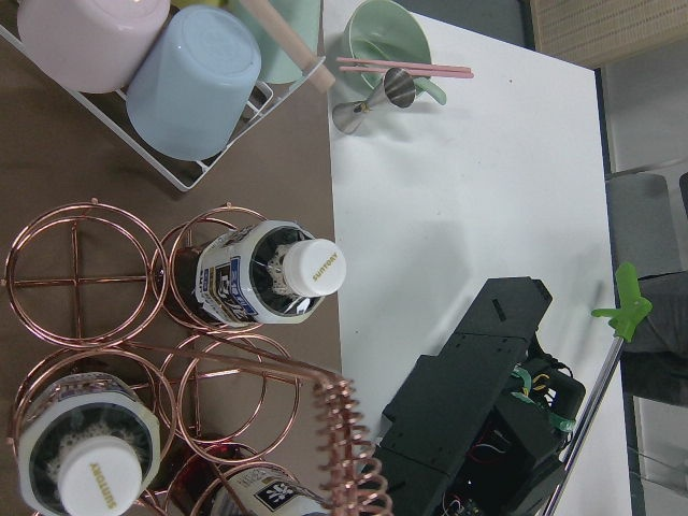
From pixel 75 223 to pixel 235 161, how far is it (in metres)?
0.148

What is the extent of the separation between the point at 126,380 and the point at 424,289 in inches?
16.83

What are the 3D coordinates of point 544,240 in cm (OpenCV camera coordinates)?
(34.7, -3.6, 86.8)

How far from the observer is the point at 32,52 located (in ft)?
1.009

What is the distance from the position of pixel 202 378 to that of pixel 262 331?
0.069 m

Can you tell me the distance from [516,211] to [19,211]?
70.3 centimetres

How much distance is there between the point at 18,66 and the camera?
38.2 centimetres

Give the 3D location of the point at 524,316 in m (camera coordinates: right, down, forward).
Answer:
(0.223, 0.069, 0.622)

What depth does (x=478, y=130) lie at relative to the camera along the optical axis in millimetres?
800

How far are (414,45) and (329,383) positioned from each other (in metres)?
0.592

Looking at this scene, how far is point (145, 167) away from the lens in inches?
16.79

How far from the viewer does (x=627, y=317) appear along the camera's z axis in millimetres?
830

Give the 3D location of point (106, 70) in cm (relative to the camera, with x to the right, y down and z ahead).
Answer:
(-14.8, -11.9, 31.0)

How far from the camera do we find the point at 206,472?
0.386 m

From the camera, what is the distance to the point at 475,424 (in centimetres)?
53.8

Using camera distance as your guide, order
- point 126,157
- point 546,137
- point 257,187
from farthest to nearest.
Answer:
point 546,137, point 257,187, point 126,157

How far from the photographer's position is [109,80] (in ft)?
1.051

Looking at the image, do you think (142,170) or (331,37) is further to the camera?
(331,37)

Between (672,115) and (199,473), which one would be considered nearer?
(199,473)

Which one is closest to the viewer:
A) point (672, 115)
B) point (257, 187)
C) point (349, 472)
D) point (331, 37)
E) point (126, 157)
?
point (349, 472)

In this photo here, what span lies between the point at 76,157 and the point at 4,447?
224 mm

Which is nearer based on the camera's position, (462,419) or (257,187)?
(257,187)

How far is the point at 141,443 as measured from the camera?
25.0 cm
